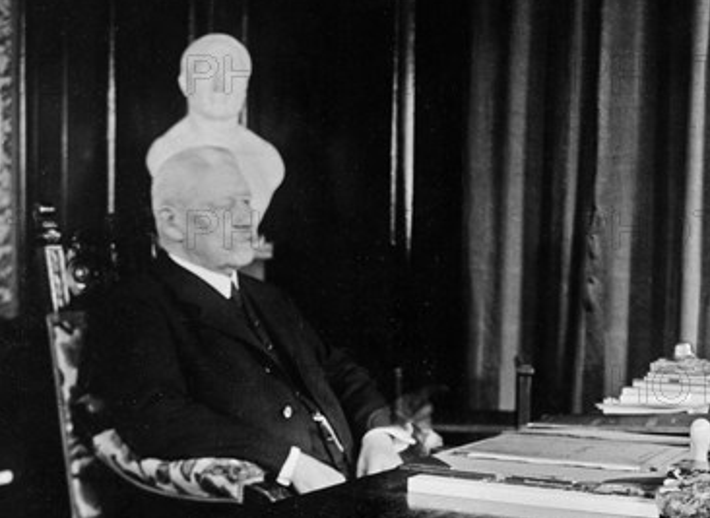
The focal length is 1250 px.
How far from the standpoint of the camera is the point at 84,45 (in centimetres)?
375

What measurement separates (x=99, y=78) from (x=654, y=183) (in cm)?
167

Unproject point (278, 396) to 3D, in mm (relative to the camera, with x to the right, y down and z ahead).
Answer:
(-223, 401, 3616)

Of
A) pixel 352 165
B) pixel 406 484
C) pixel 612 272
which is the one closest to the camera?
pixel 406 484

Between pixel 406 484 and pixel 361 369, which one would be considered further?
pixel 361 369

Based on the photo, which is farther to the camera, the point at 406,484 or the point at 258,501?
the point at 258,501

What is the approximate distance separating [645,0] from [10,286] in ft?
6.43

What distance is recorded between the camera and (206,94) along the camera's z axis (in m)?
3.95

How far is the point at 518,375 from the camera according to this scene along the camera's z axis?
3.00 metres

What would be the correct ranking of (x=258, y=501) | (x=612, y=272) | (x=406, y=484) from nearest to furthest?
1. (x=406, y=484)
2. (x=258, y=501)
3. (x=612, y=272)

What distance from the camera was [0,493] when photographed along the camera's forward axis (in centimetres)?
342

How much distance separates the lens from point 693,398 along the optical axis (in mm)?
2697

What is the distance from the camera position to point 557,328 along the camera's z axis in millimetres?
3655

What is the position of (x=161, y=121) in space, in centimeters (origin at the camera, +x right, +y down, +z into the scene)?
(-59, -42, 388)

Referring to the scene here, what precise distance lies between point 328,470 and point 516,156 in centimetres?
110

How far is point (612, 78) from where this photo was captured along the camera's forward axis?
348 centimetres

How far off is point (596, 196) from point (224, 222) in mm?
1123

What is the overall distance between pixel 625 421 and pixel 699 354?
0.83 m

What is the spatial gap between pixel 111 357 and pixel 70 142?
759 millimetres

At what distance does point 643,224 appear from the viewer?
3.44 metres

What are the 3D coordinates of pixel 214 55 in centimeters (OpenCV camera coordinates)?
(-45, -65, 400)

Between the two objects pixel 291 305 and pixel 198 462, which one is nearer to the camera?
pixel 198 462

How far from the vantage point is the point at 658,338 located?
3.38 m
